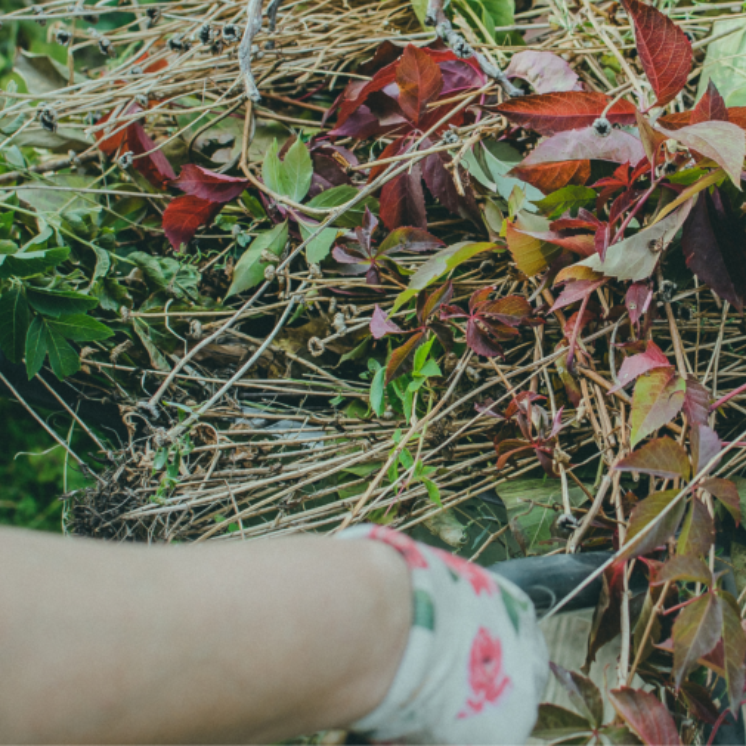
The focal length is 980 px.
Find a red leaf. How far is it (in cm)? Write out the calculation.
Location: (565, 111)
Endpoints: (489, 110), (634, 111)
Size in pixels = sqrt((634 - 489)^2 + (111 - 110)^2) = 145 px
Actual size ≈ 9.1 cm
Distance from the camera = focal length * actual size / size in pixels = 980 * 9.1 / 145 = 61.5 cm
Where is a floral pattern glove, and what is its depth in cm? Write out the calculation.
Location: (460, 653)
Endpoints: (439, 550), (476, 742)
Size in pixels = sqrt((476 - 439)^2 + (742 - 550)^2) = 196 px
Actual size ≈ 9.3 cm
Distance from the camera = focal length * actual size / size in pixels = 980 * 9.3 / 196 = 46.5 cm
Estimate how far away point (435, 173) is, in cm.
70.1
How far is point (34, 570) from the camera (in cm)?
37.0
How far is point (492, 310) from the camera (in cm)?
63.5
